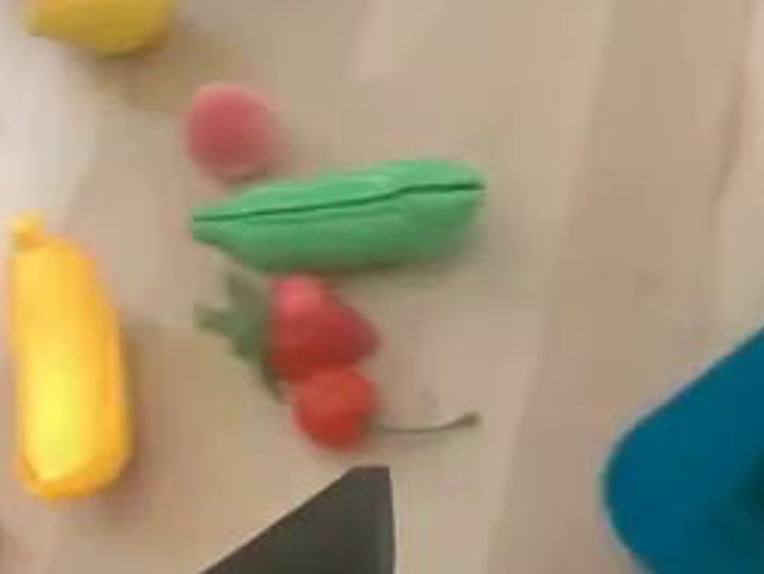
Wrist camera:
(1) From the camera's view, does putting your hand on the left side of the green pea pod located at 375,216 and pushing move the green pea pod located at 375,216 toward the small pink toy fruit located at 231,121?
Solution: no
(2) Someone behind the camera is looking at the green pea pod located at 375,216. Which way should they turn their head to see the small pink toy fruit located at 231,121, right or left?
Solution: left
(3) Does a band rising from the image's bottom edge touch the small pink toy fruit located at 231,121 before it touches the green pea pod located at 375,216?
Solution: no
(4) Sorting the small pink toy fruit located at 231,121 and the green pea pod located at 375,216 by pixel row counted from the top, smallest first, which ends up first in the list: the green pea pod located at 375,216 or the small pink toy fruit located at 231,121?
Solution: the small pink toy fruit
